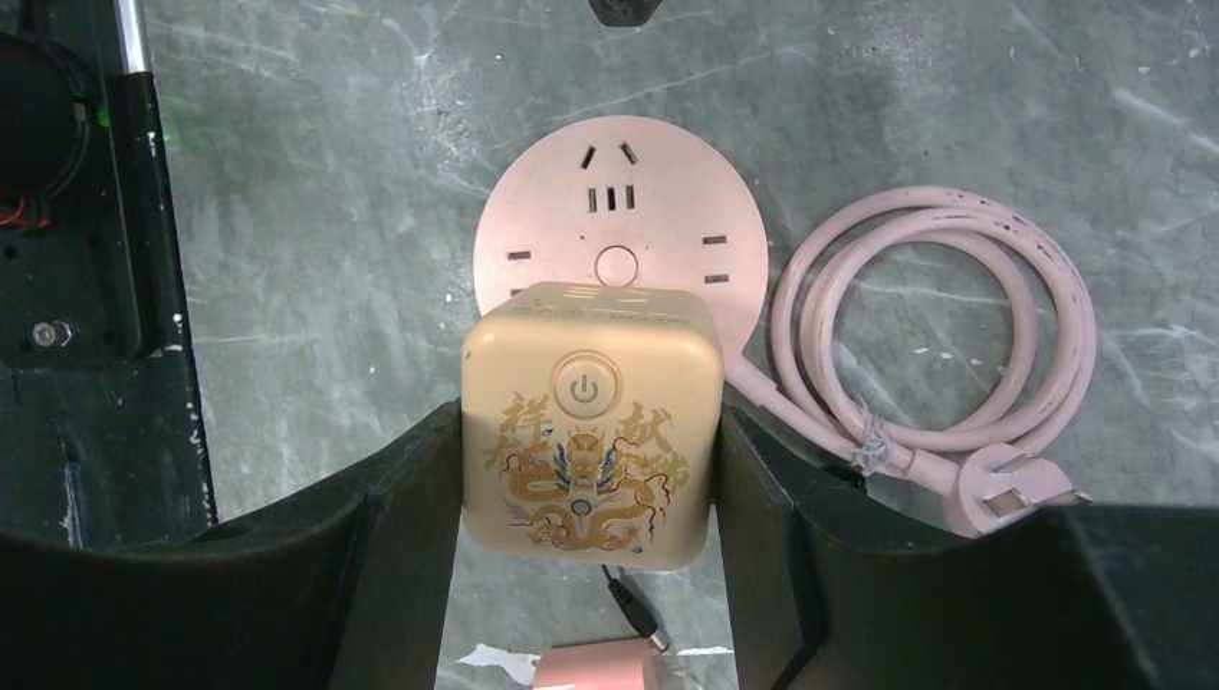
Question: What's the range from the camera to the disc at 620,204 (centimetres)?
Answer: 20.8 centimetres

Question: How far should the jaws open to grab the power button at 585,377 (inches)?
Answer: 0.5 inches

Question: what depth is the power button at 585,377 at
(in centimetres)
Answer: 13.0 centimetres

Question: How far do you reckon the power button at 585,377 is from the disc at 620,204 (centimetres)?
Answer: 9.5 centimetres

